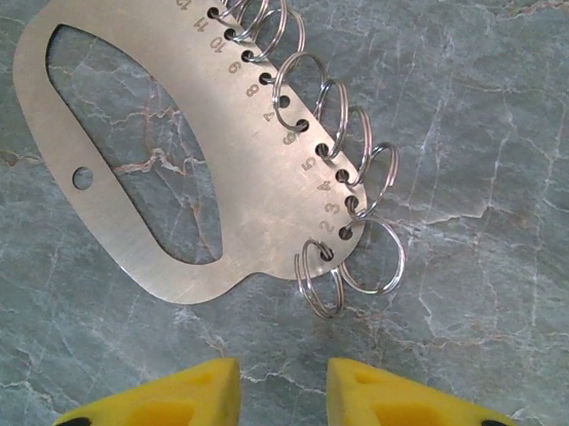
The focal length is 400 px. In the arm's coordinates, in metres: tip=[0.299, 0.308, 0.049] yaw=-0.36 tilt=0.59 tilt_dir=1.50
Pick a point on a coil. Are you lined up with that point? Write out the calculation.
Coil: pixel (328, 85)
Going straight down, the gripper lands at: (302, 351)
Error right in the picture ~ 0.009 m
Error up in the picture ~ 0.084 m
Picture right, in the arm's axes = (cos(yaw), sin(yaw)) = (cos(-0.36), sin(-0.36)) = (0.936, -0.352)
Picture up, in the arm's axes = (-sin(yaw), cos(yaw)) = (0.352, 0.936)
Move = error right * picture right + error up * picture up = 0.009 * (0.936, -0.352) + 0.084 * (0.352, 0.936) = (0.038, 0.075) m
New position = tip + move = (0.299, 0.308) + (0.038, 0.075) = (0.337, 0.383) m
Length of the move = sqrt(0.038**2 + 0.075**2) = 0.084 m
Lined up (within 0.02 m)? 0.084 >= 0.02, so no
